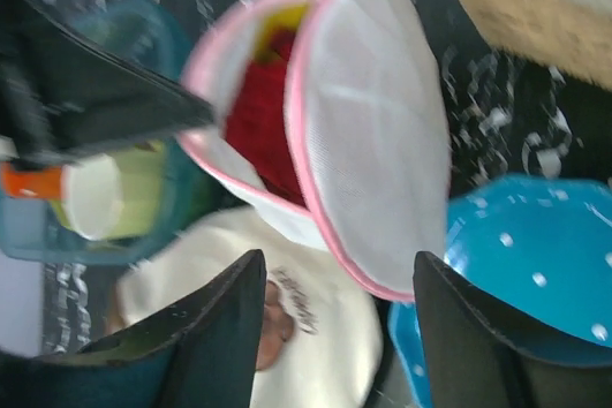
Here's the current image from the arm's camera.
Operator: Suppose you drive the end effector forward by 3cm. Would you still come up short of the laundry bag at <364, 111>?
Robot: Yes
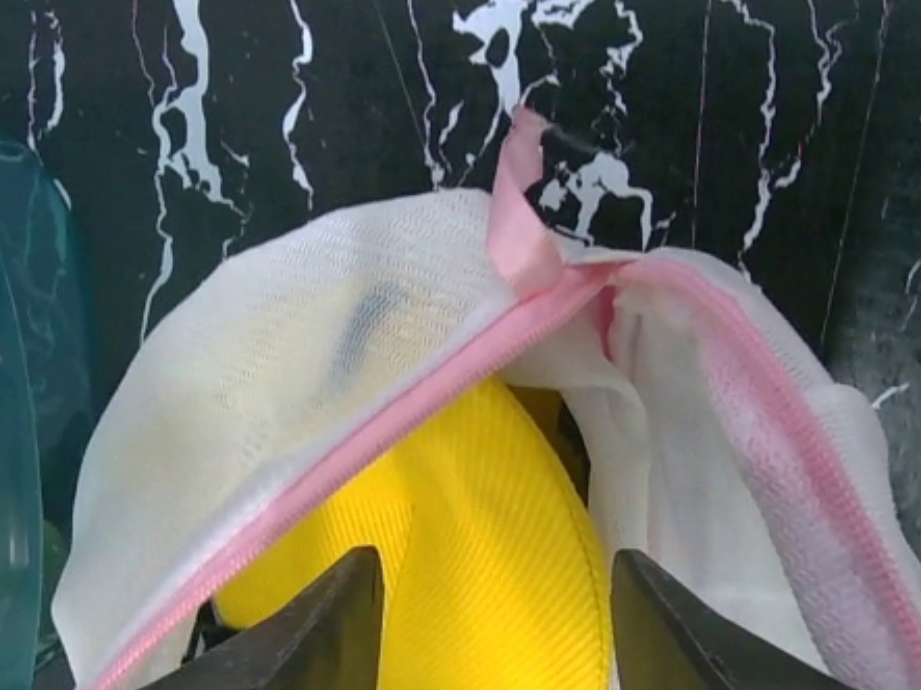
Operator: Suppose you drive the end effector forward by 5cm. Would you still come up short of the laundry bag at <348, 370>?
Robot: No
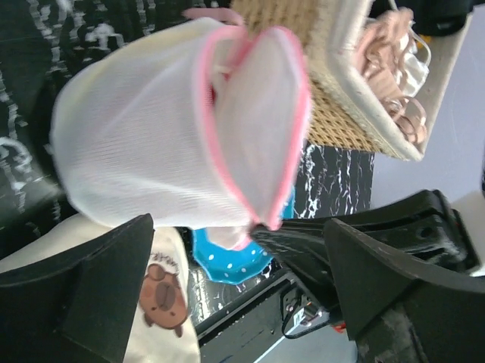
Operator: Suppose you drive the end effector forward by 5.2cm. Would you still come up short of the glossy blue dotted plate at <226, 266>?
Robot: Yes
